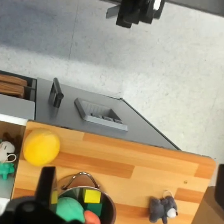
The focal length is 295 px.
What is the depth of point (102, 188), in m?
0.579
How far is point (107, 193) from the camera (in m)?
0.590
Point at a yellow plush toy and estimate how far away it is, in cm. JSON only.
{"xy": [41, 146], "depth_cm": 50.7}
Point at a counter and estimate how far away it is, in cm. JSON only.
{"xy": [108, 155], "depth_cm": 56.3}
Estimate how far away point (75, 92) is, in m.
0.942
